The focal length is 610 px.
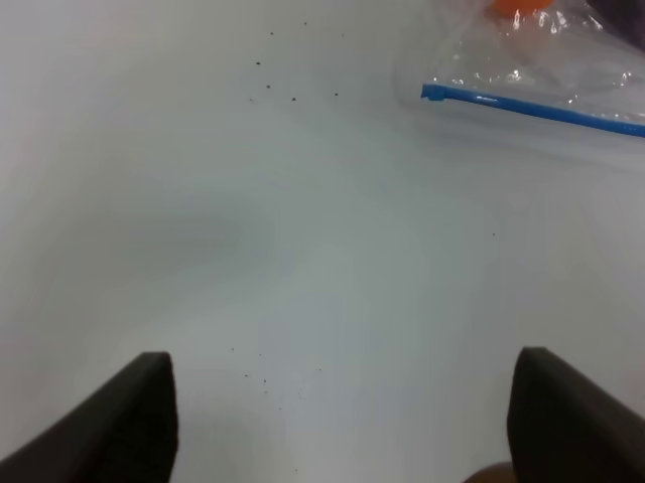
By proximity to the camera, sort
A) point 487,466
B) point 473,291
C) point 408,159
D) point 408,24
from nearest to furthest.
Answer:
point 487,466 < point 473,291 < point 408,159 < point 408,24

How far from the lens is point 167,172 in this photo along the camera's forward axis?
1.475 ft

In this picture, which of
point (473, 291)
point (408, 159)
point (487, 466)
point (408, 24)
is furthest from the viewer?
point (408, 24)

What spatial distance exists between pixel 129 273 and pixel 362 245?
0.510ft

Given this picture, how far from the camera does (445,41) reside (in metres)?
0.528

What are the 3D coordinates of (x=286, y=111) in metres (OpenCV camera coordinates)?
(-0.027, -0.100, 0.484)

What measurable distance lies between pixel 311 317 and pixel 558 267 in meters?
0.168

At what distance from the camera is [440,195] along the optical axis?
0.440 metres

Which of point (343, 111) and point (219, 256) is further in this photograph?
point (343, 111)

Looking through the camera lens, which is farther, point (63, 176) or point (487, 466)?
point (63, 176)

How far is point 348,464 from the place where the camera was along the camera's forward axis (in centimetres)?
34.1

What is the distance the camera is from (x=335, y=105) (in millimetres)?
487

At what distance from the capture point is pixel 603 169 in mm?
454

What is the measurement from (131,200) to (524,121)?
0.303 metres

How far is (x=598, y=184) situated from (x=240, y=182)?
0.849 feet

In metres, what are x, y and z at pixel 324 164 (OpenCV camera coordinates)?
(0.002, -0.055, 0.455)

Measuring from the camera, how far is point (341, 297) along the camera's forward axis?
0.396 meters

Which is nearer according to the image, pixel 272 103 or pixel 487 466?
pixel 487 466

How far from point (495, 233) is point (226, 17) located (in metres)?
0.304

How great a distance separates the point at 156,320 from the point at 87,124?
0.182 meters

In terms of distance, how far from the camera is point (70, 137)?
467 mm

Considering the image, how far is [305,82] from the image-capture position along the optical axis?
1.644 ft

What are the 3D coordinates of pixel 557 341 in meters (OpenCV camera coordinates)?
(0.146, 0.064, 0.381)
